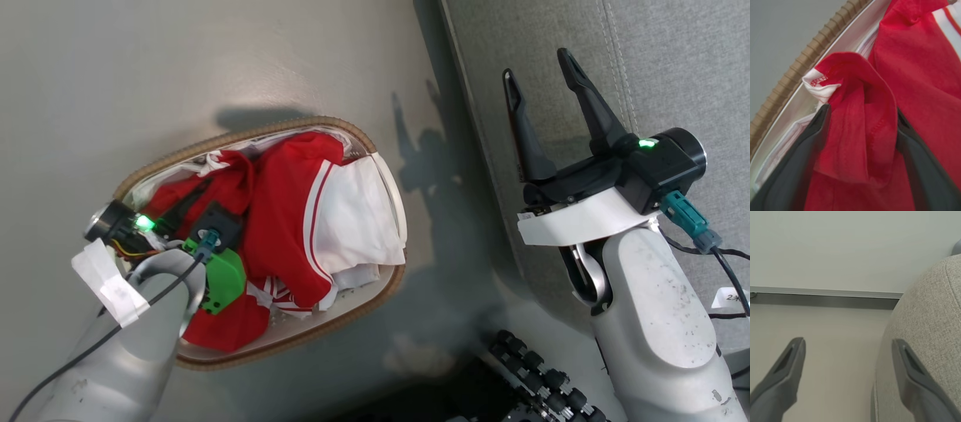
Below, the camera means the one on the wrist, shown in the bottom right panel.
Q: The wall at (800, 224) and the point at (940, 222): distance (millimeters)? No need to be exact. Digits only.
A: 294
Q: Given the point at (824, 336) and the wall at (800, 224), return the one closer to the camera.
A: wall at (800, 224)
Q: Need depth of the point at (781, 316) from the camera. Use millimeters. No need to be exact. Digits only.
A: 604
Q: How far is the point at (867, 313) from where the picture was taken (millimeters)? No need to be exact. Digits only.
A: 637
